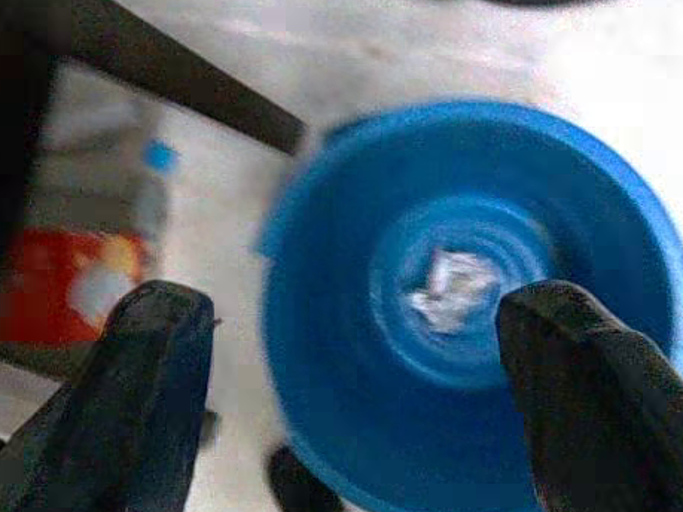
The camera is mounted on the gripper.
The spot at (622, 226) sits 385 mm from the camera.
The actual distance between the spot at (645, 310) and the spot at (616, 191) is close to 85 mm.
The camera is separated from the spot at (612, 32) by 575 mm.
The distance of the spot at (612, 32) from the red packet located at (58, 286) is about 580 mm.
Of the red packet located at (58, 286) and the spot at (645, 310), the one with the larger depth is the red packet located at (58, 286).
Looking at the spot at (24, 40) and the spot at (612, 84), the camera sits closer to the spot at (24, 40).
